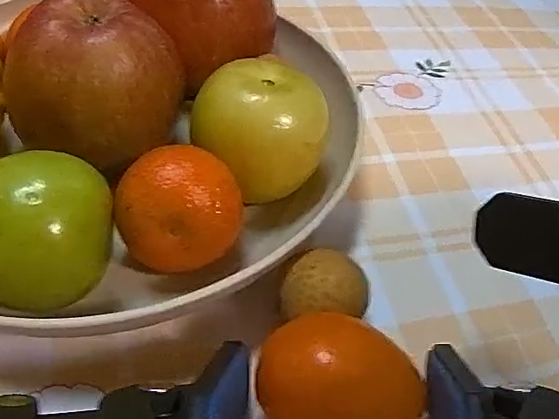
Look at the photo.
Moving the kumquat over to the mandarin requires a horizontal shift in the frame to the left.
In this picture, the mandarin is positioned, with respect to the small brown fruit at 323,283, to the left.
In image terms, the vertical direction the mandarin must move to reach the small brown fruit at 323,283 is down.
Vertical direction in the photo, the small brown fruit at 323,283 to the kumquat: down.
